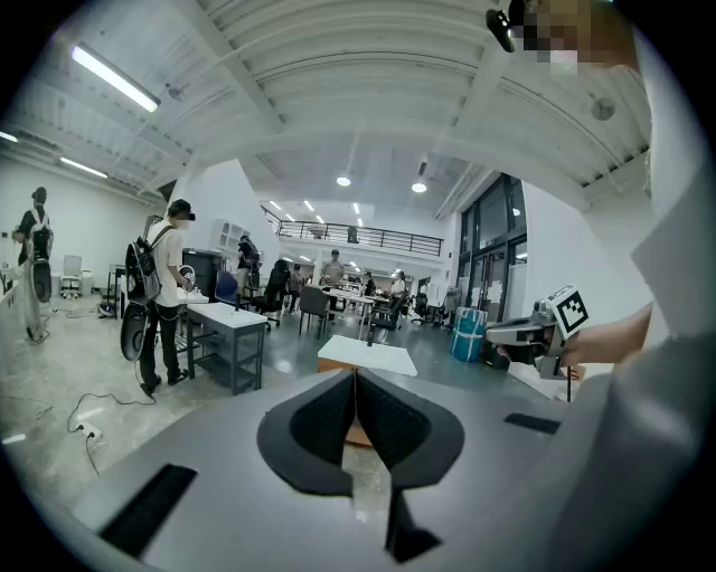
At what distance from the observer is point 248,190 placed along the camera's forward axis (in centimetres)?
349.8

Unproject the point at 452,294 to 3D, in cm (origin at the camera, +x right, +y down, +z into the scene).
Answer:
(325.1, 21.2, 508.8)

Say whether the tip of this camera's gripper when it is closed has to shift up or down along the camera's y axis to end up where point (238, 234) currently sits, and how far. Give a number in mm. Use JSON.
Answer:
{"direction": "up", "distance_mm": 1350}

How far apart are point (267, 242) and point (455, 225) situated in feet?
21.660

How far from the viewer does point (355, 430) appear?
104.2 centimetres

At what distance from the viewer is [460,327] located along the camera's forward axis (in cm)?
262.7

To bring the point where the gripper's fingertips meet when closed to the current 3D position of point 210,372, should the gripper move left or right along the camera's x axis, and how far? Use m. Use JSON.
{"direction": "left", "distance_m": 1.349}

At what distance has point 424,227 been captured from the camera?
21.037ft

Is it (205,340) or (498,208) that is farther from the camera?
(498,208)

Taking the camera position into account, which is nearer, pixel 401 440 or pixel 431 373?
pixel 401 440

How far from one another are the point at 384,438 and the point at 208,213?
4047 mm

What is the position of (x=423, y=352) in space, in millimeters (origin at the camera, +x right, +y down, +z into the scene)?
(1263, 1175, 2821)

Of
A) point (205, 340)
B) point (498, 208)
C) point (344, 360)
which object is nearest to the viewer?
point (344, 360)

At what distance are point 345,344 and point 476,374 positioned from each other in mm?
2122

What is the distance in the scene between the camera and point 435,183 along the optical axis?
4.981 metres

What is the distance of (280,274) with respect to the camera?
95.24 inches

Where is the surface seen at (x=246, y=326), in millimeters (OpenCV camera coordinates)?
(-844, 307, 1182)

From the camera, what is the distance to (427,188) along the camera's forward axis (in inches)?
207.87

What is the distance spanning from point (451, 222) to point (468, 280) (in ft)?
8.645

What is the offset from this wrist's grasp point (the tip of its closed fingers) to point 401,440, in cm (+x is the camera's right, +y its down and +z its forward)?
(1.6, 2.3, -4.5)

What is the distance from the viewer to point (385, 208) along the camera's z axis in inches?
258.19

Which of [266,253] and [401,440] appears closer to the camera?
[401,440]

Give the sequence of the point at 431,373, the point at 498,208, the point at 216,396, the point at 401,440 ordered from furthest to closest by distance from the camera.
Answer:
the point at 498,208, the point at 431,373, the point at 216,396, the point at 401,440

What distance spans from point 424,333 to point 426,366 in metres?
2.221

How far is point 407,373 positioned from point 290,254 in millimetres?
6705

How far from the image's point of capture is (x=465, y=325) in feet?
8.233

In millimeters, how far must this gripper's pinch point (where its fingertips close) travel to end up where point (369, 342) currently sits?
1194
